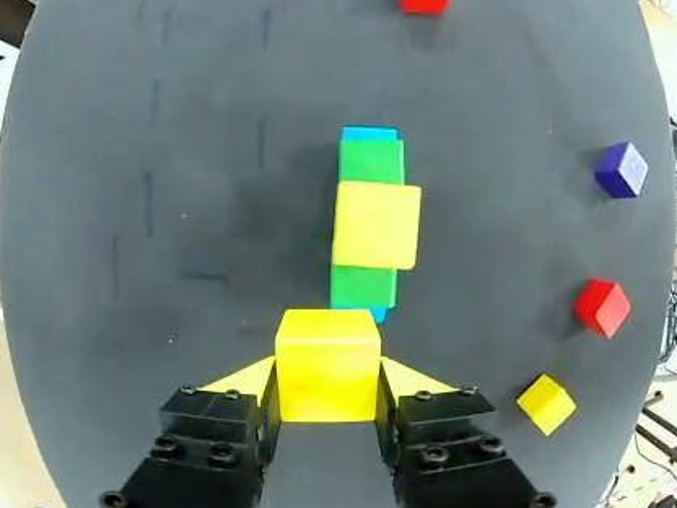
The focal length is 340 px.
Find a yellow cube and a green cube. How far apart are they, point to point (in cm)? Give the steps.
Yellow cube: pixel (378, 215), depth: about 12.6 cm
Green cube: pixel (366, 160), depth: about 15.4 cm
Difference in the image plane: about 2.7 cm
Depth difference = 15.4 - 12.6 = 2.8 cm
Total distance = sqrt(difference in the image plane^2 + depth difference^2) = sqrt(2.7^2 + 2.8^2) = 3.9 cm
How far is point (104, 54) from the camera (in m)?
0.220
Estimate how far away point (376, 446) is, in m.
0.217
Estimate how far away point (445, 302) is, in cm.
21.3
